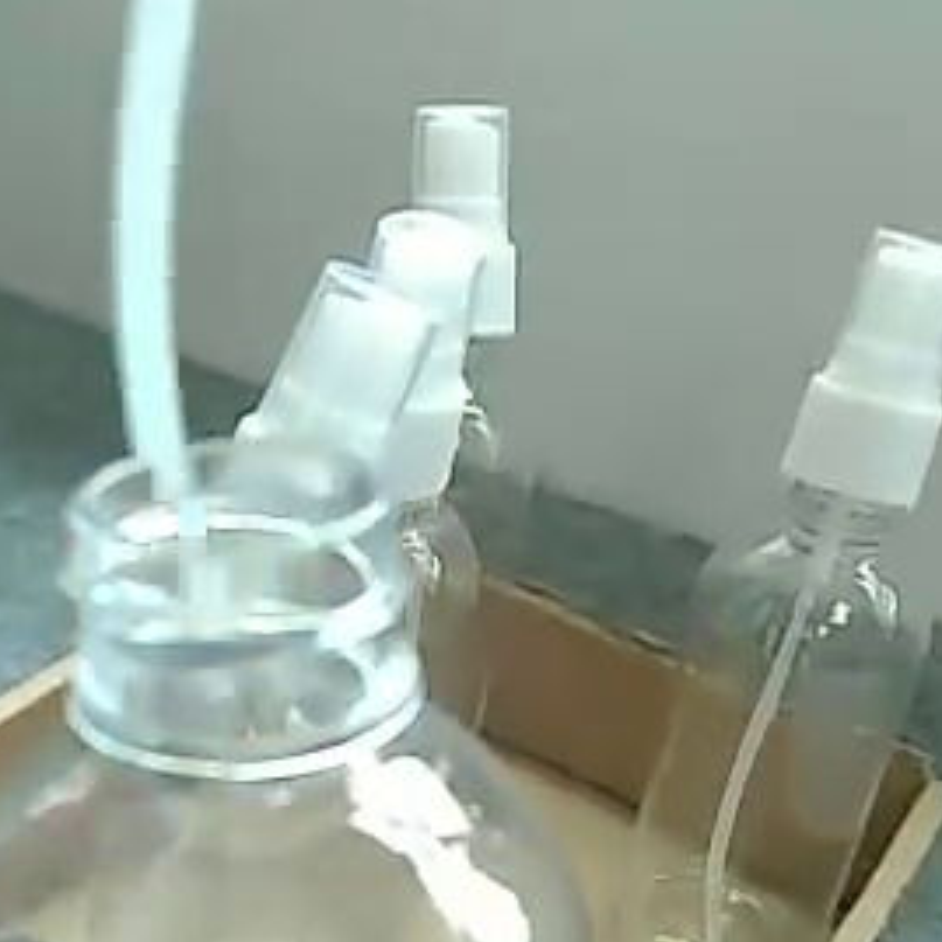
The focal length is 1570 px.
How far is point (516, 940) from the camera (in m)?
0.10
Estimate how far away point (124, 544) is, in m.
0.09
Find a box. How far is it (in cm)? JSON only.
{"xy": [583, 688], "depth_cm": 35.4}
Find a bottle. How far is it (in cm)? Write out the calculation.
Location: (800, 642)
Edges: (694, 593), (921, 650)
Span in pixels = √((921 - 694)² + (650 - 593)²) = 234 px
Actual span ≈ 3.9 cm
Depth = focal length × actual span / span in pixels = 1570 × 3.9 / 234 = 26.2 cm
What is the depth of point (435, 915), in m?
0.10
